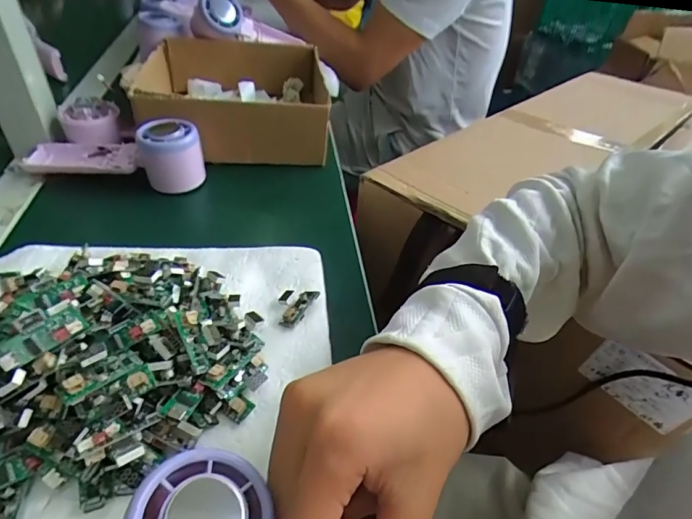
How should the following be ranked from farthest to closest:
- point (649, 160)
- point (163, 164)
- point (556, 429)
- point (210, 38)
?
1. point (210, 38)
2. point (556, 429)
3. point (163, 164)
4. point (649, 160)

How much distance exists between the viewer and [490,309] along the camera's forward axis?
9.45 inches

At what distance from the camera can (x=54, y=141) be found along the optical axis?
448mm

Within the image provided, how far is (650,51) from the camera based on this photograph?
4.795ft

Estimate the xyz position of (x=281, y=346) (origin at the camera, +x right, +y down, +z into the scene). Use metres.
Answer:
(-0.044, 0.060, 0.303)

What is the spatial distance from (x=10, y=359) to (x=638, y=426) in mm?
470

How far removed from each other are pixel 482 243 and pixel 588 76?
0.702 m

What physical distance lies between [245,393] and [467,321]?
13.8cm

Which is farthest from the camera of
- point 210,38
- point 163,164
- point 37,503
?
point 210,38

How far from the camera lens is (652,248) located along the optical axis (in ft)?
0.841

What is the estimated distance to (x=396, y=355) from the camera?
0.212 meters

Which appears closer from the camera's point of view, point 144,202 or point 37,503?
point 37,503

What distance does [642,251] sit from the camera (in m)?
0.261

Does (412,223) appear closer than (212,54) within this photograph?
Yes

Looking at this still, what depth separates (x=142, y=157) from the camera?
422 millimetres

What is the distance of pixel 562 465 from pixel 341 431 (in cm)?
29.4

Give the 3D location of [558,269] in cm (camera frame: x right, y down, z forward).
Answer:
(14.7, 0.7, 30.4)

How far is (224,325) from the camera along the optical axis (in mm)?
293

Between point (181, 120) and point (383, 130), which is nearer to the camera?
point (181, 120)

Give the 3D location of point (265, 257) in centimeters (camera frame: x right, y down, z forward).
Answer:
(-6.7, -0.1, 36.7)

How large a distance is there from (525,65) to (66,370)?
2.460m

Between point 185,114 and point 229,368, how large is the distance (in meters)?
0.291

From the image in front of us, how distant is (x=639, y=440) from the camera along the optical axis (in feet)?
1.282
